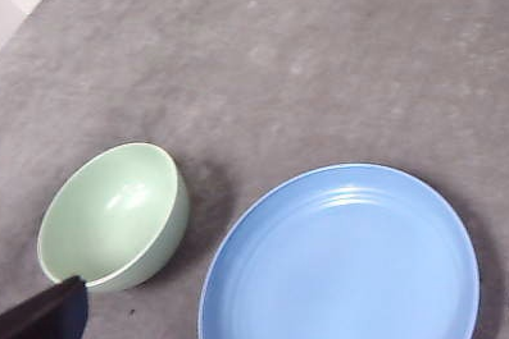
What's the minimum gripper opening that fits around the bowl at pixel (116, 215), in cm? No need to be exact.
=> Best guess: 14 centimeters.
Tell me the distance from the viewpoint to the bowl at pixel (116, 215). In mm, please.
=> That's 553 millimeters.
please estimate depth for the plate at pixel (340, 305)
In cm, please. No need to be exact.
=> Roughly 41 centimeters from the viewpoint.
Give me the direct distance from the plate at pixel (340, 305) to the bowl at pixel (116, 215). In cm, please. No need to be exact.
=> Looks like 26 centimeters.
